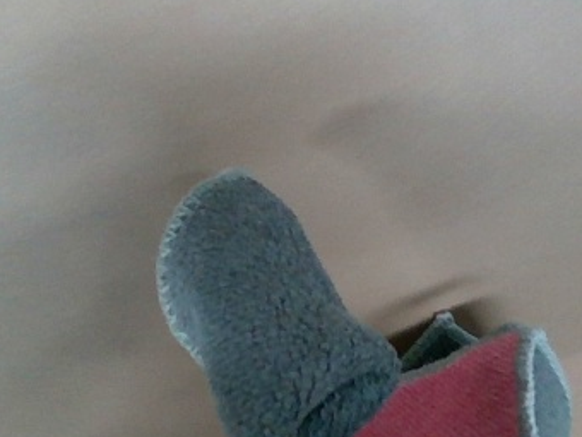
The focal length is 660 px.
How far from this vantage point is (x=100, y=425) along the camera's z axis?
0.839 ft

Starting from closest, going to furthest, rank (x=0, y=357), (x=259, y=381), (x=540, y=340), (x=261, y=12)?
1. (x=259, y=381)
2. (x=540, y=340)
3. (x=261, y=12)
4. (x=0, y=357)

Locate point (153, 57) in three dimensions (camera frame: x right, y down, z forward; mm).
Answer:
(-43, -51, 211)

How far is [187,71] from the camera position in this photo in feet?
0.696

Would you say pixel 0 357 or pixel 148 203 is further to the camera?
pixel 0 357

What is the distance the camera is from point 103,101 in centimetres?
21.7

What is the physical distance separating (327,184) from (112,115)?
74 mm

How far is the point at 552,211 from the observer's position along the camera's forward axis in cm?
22.3

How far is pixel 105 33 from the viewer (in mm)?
210

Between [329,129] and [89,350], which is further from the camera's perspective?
[89,350]

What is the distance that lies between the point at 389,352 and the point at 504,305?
4.43 inches

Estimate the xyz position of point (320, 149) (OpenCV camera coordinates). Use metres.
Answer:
(0.010, -0.023, 0.219)

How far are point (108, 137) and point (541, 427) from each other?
157 millimetres

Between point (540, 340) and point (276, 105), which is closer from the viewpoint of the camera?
point (540, 340)

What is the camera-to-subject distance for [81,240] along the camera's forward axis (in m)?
0.232

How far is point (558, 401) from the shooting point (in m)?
0.182

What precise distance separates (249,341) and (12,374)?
0.504ft

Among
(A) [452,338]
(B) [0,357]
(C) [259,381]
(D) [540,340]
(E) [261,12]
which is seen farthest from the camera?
(B) [0,357]

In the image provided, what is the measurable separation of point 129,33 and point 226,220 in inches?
3.44

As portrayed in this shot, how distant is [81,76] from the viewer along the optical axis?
0.214 meters

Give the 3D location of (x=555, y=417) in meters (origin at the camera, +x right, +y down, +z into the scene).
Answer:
(0.073, 0.055, 0.178)

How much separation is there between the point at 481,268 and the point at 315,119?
7.9 centimetres

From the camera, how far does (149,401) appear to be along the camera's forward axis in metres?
0.252
